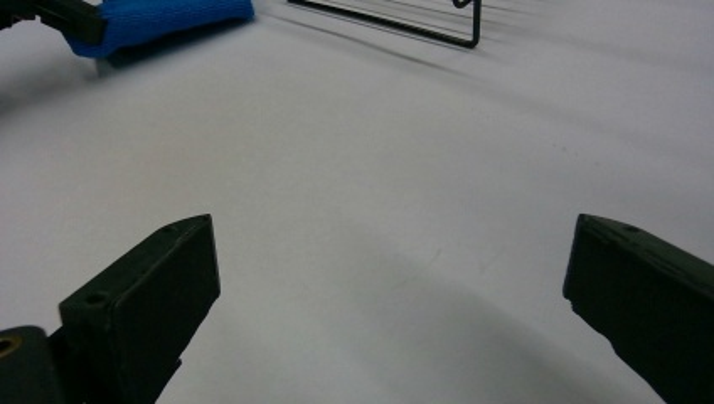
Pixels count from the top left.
Input: What depth would a depth sensor at the camera report for the point at (162,221), in metres?
Output: 0.20 m
Input: Do you think the point at (150,221) or the point at (63,24) is closer to the camera?
Output: The point at (150,221)
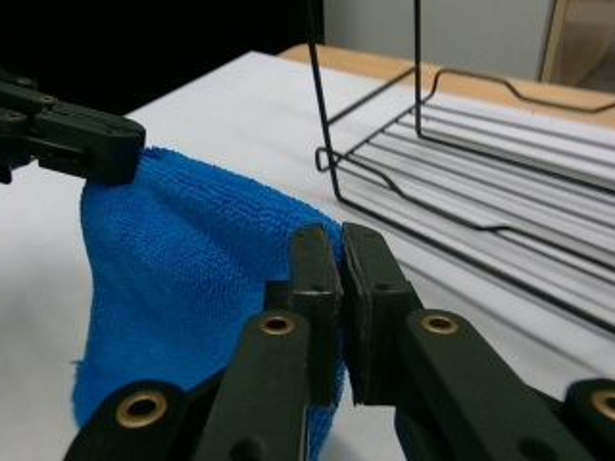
Input: What depth would a depth sensor at the camera report for the point at (510,189), in metres?
Output: 0.30 m
Input: Do you think the point at (147,179) or the point at (325,156) is closer to the camera?
Output: The point at (147,179)
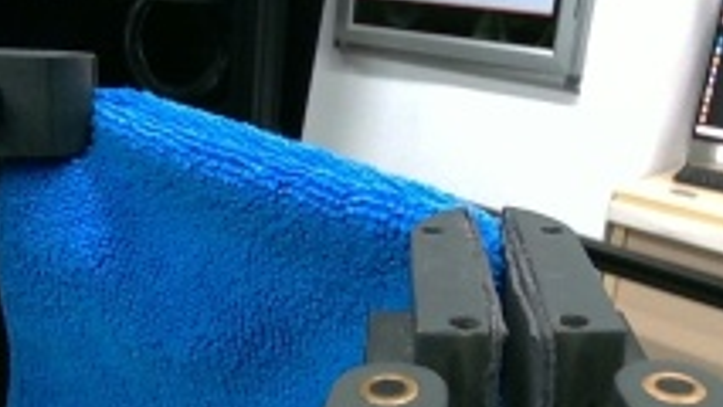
Input: What depth would a depth sensor at the camera report for the point at (184,378), in metres?
Output: 0.16 m
Input: Do you think the point at (229,320) or the point at (599,62) is closer to the camera?
Output: The point at (229,320)
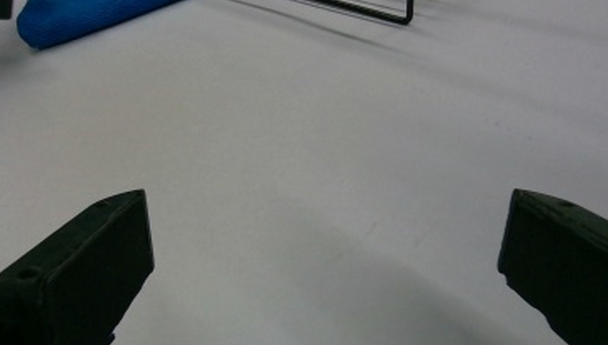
Input: What depth would a depth sensor at the camera report for the point at (463,297), in metres?
Output: 0.13 m
Input: Do you think the point at (37,137) or the point at (463,170) is closer to the camera?
Output: The point at (463,170)
